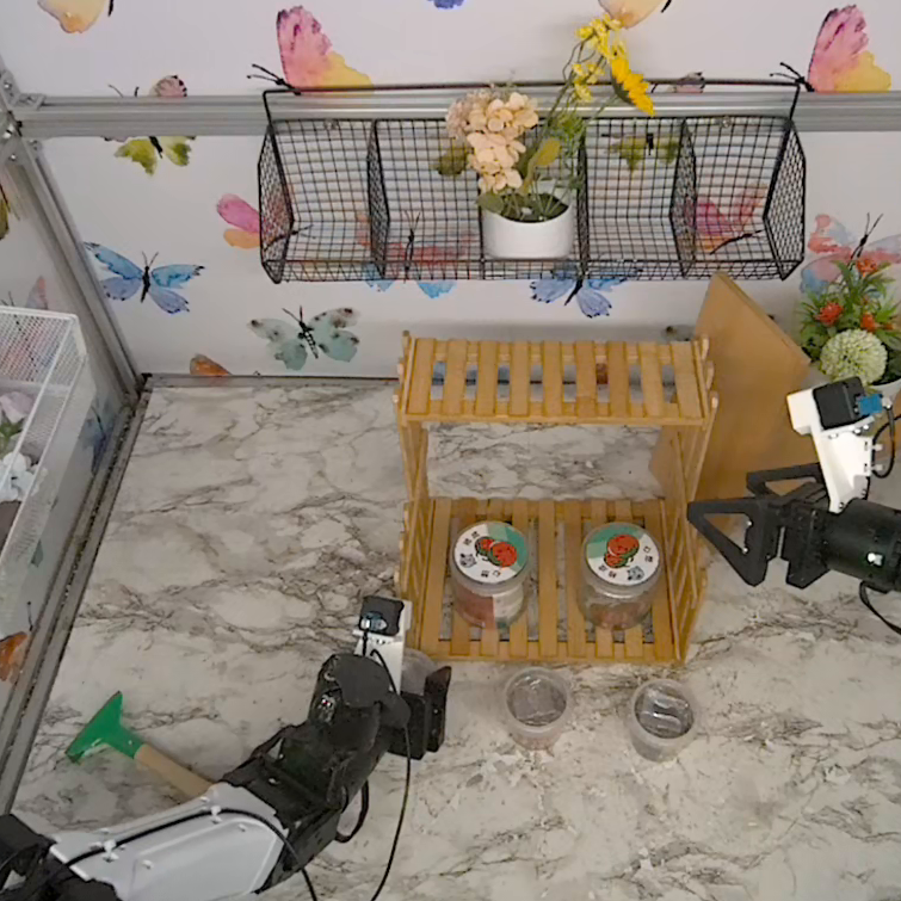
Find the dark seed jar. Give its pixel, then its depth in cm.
(662, 713), 87.3 cm
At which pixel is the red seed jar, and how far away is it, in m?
(538, 705), 0.873 m
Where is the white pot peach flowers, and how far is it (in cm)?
(528, 197), 91.3 cm
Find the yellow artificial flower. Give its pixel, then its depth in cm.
(604, 56), 83.4 cm
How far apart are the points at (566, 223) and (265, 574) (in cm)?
52.0
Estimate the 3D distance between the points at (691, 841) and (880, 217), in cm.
74.6
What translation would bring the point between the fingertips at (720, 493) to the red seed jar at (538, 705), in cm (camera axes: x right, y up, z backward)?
-14.4, -21.1, -13.9
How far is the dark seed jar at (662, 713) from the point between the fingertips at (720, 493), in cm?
25.9
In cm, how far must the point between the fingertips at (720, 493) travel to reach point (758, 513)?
9.6
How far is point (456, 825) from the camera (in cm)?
86.2
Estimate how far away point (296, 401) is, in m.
1.221
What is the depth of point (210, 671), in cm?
96.2
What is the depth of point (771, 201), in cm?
101.7
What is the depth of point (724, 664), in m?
0.969
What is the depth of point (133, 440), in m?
1.178
